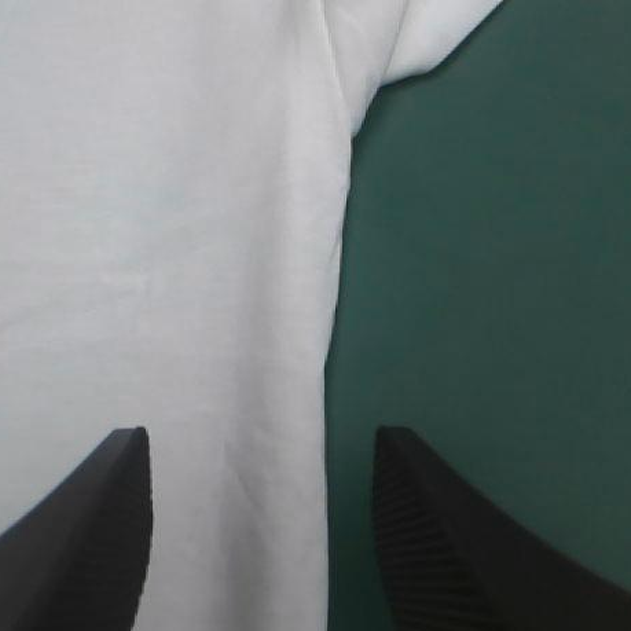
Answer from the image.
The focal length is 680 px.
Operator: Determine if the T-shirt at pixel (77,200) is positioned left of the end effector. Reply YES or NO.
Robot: YES
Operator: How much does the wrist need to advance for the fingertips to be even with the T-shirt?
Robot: 13.2 cm
